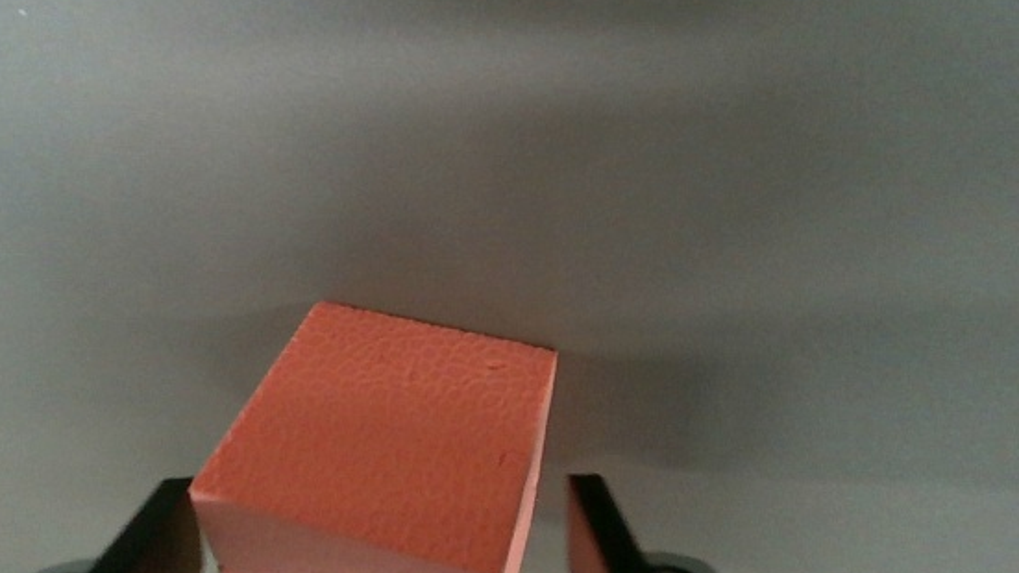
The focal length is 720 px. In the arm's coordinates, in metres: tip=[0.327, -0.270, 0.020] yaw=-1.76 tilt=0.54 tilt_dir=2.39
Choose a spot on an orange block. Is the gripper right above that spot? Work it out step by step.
Orange block: at (381, 492)
Spot straight below the gripper: (384, 505)
Offset right in the image: about 0.010 m
Offset up in the image: about 0.035 m
Image right, in the arm's axes = (cos(yaw), sin(yaw)) = (cos(-1.76), sin(-1.76)) = (-0.188, -0.982)
Image up, in the arm's axes = (-sin(yaw), cos(yaw)) = (0.982, -0.188)
Move = offset right * image right + offset up * image up = 0.010 * (-0.188, -0.982) + 0.035 * (0.982, -0.188) = (0.032, -0.016) m
New position = tip + move = (0.327, -0.270) + (0.032, -0.016) = (0.359, -0.286) m
Length of the move = sqrt(0.032^2 + (-0.016)^2) = 0.036 m
Lined up (within 0.02 m)? 0.036 >= 0.02, so no
